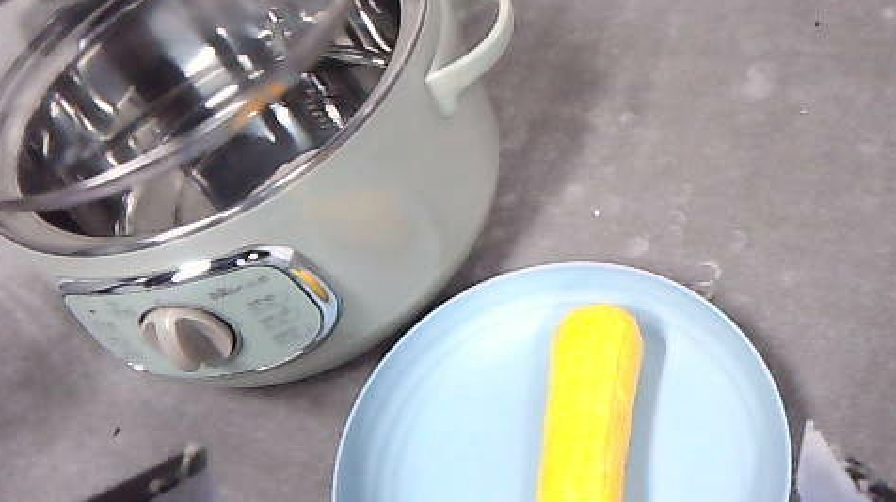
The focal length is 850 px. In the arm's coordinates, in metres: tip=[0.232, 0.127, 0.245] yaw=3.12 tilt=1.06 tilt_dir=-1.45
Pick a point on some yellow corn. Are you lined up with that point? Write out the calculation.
Yellow corn: pixel (588, 448)
Spot straight below the gripper: below the image
Offset right in the image ≈ -0.014 m
Offset up in the image ≈ 0.109 m
Image right, in the arm's axes = (cos(yaw), sin(yaw)) = (cos(3.12), sin(3.12)) = (-1.000, 0.022)
Image up, in the arm's axes = (-sin(yaw), cos(yaw)) = (-0.022, -1.000)
Move = offset right · image right + offset up · image up = -0.014 · (-1.000, 0.022) + 0.109 · (-0.022, -1.000) = (0.012, -0.109) m
New position = tip + move = (0.232, 0.127) + (0.012, -0.109) = (0.244, 0.018) m
Length of the move = √(0.012² + (-0.109)²) = 0.110 m
Lined up (within 0.02 m)? 0.110 ≥ 0.02, so no
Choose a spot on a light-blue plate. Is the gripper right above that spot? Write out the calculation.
Light-blue plate: pixel (426, 501)
Spot straight below the gripper: below the image
Offset right in the image ≈ -0.094 m
Offset up in the image ≈ 0.107 m
Image right, in the arm's axes = (cos(yaw), sin(yaw)) = (cos(3.12), sin(3.12)) = (-1.000, 0.022)
Image up, in the arm's axes = (-sin(yaw), cos(yaw)) = (-0.022, -1.000)
Move = offset right · image right + offset up · image up = -0.094 · (-1.000, 0.022) + 0.107 · (-0.022, -1.000) = (0.092, -0.109) m
New position = tip + move = (0.232, 0.127) + (0.092, -0.109) = (0.324, 0.018) m
Length of the move = √(0.092² + (-0.109)²) = 0.143 m
Lined up (within 0.02 m)? 0.143 ≥ 0.02, so no
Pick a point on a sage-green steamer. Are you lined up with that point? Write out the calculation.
Sage-green steamer: pixel (407, 179)
Spot straight below the gripper: below the image
Offset right in the image ≈ -0.081 m
Offset up in the image ≈ 0.217 m
Image right, in the arm's axes = (cos(yaw), sin(yaw)) = (cos(3.12), sin(3.12)) = (-1.000, 0.022)
Image up, in the arm's axes = (-sin(yaw), cos(yaw)) = (-0.022, -1.000)
Move = offset right · image right + offset up · image up = -0.081 · (-1.000, 0.022) + 0.217 · (-0.022, -1.000) = (0.076, -0.219) m
New position = tip + move = (0.232, 0.127) + (0.076, -0.219) = (0.308, -0.092) m
Length of the move = √(0.076² + (-0.219)²) = 0.232 m
Lined up (within 0.02 m)? 0.232 ≥ 0.02, so no
